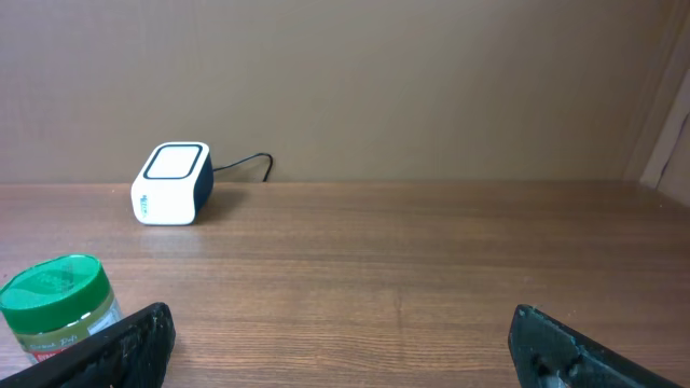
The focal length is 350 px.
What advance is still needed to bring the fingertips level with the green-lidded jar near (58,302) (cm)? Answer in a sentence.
For the fingertips to be even with the green-lidded jar near (58,302), the arm must advance 12.1 cm.
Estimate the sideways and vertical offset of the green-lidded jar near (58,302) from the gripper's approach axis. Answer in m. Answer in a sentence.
To center the green-lidded jar near (58,302) on the tool axis, the gripper moves 0.205 m to the left and 0.104 m down.
